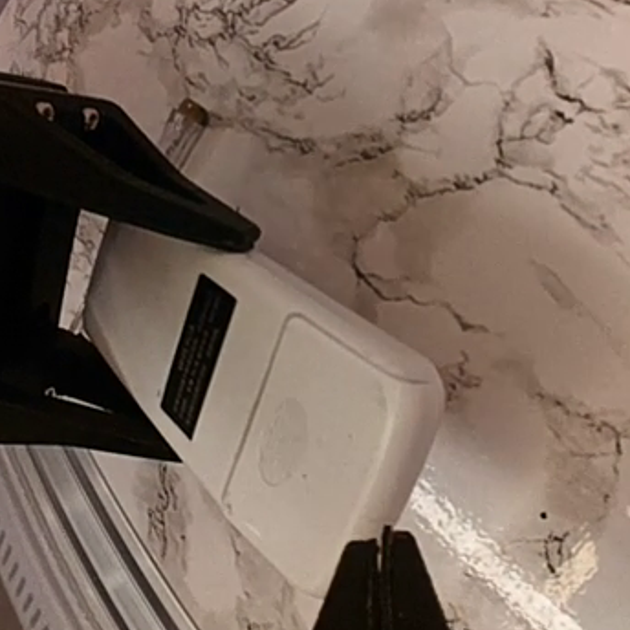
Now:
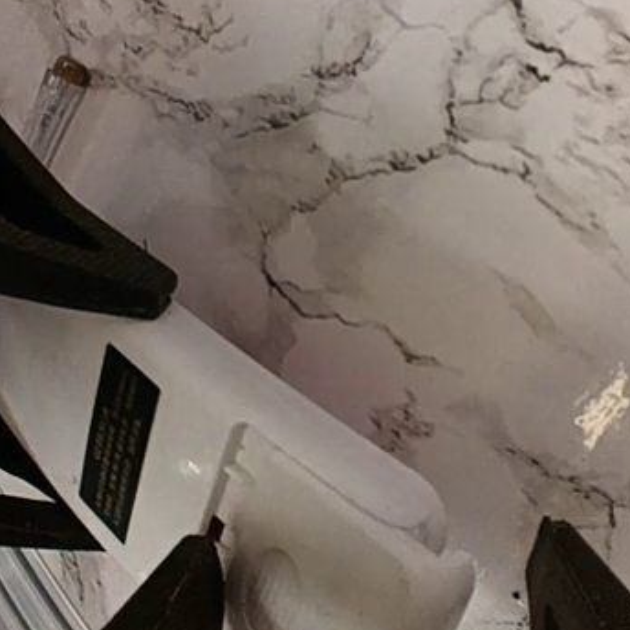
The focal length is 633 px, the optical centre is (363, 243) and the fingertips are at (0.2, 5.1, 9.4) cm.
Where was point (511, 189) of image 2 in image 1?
[543, 201]
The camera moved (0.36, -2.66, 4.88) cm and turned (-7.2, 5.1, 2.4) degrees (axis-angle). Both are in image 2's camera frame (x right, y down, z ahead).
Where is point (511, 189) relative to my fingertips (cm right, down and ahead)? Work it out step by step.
Same point in image 1: (543, 201)
Lens distortion: small
Corrected for the turn = (543, 201) rotated by (7.2, -5.1, -2.4) degrees = (482, 115)
Disparity in y = 115 - 189 = -74 px
Pixels from centre = 115 - 243 = -128 px
Depth = (focal length · move down - pixels from centre · move ahead) / disparity = (633 · (-2.66) - (-128) · 4.88) / (-74) = (-1683.78 - (-624.64)) / (-74) = -1059.14 / (-74) = 14.3 cm
Right of the camera = (x - centre x) · depth / focal length = (511 - 363) · 14.3 / 633 = 3.3 cm
Down from the camera = (y - centre y) · depth / focal length = (189 - 243) · 14.3 / 633 = -1.2 cm
Offset = (right, down, depth) - fingertips = (3.3, -1.2, 14.3) - (0.2, 5.1, 9.4) = (3.1, -6.3, 4.9) cm
Between the fingers? no
